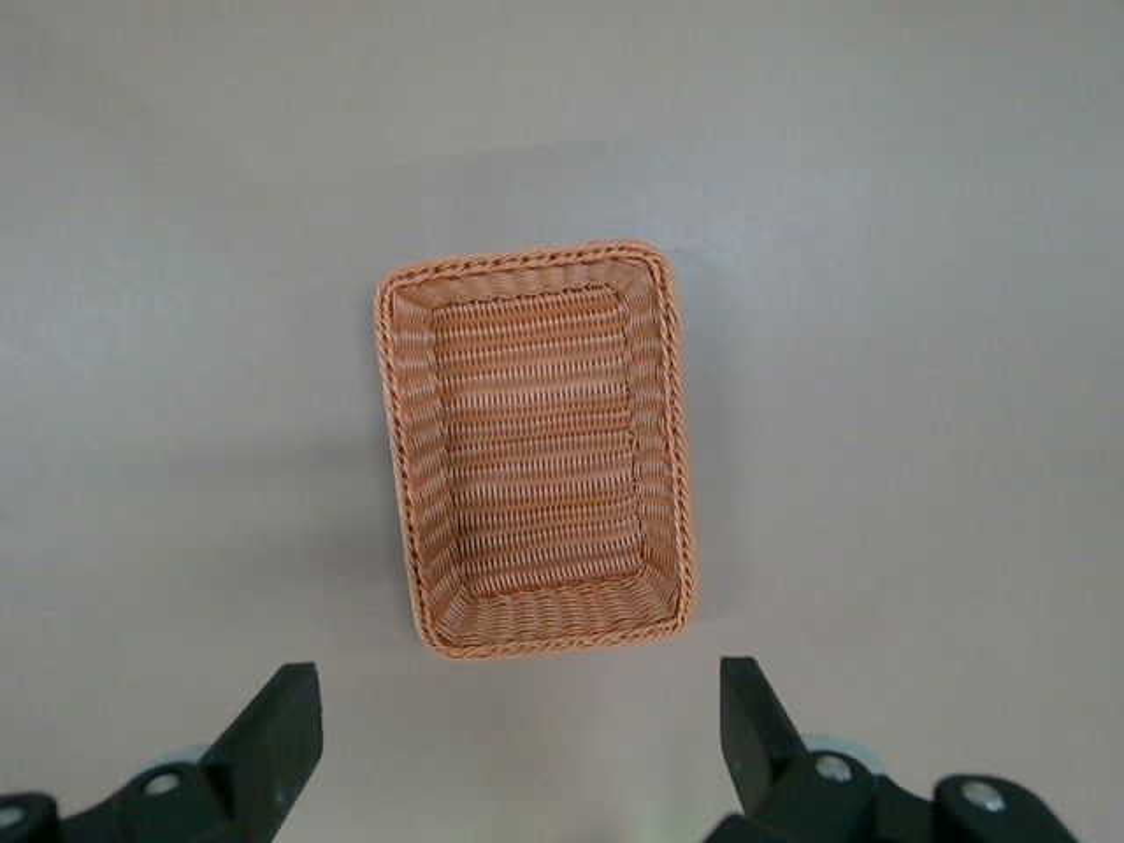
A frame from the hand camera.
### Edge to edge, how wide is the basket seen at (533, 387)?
241 mm

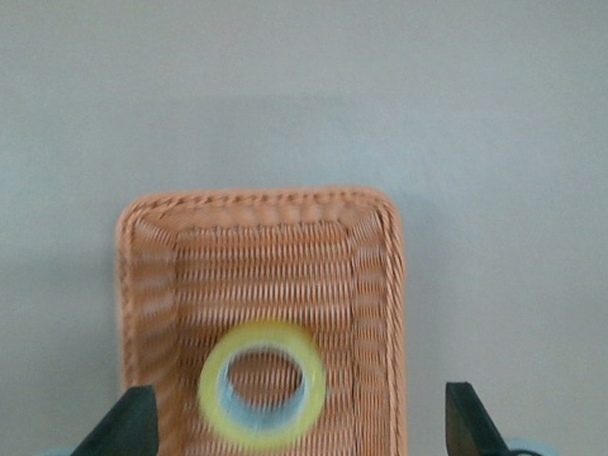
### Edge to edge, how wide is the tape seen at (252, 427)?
112 mm

